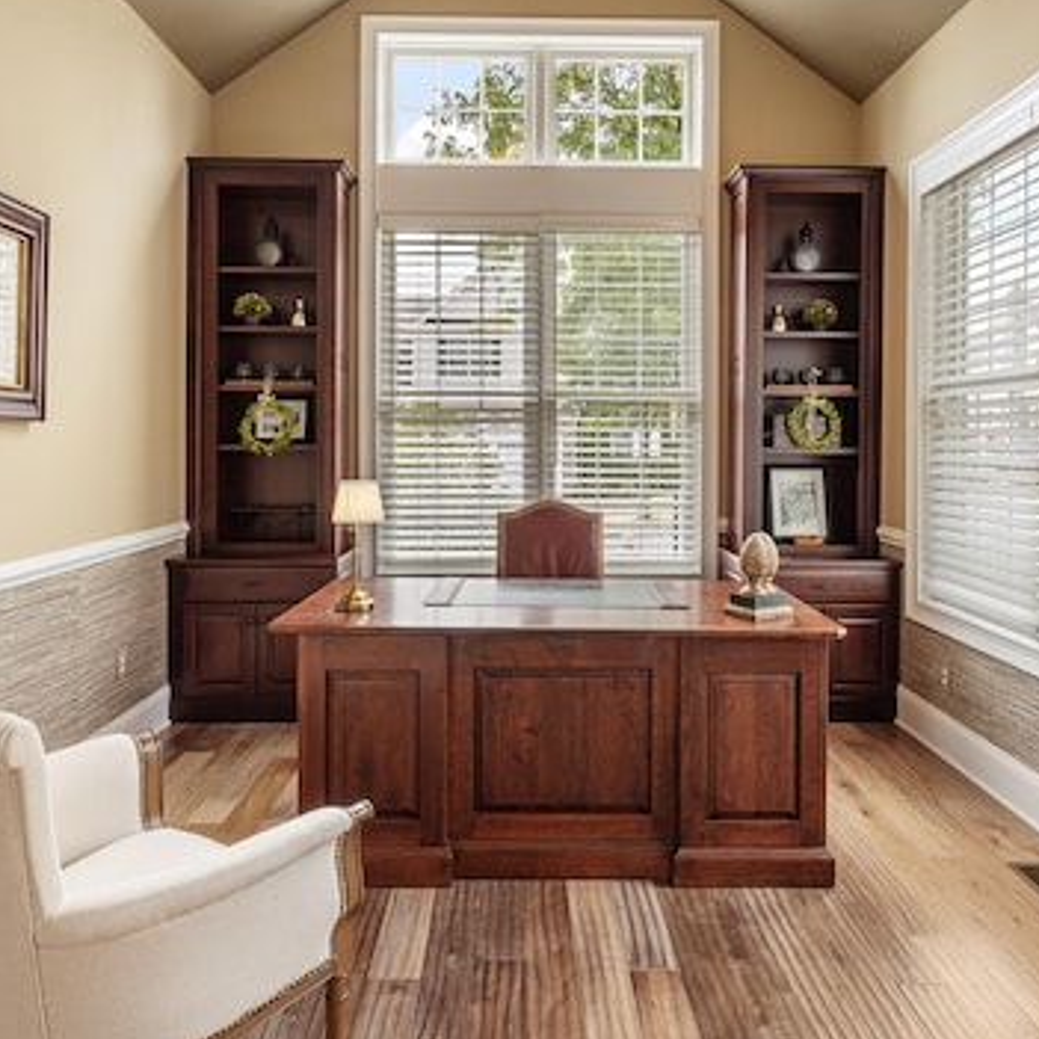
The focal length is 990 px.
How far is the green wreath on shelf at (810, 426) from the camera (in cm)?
481.2
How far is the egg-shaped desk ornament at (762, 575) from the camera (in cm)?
302.7
